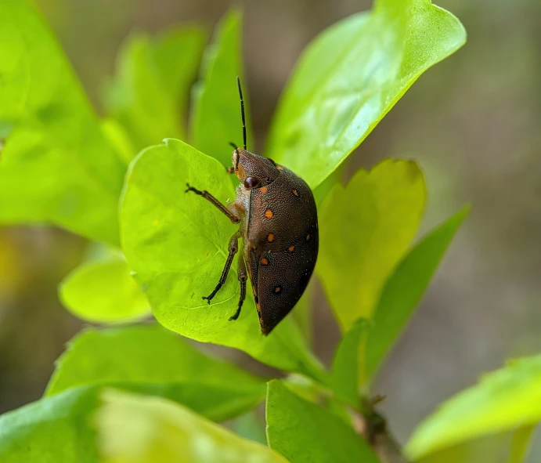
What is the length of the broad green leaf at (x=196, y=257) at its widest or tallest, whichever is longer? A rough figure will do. 26 mm
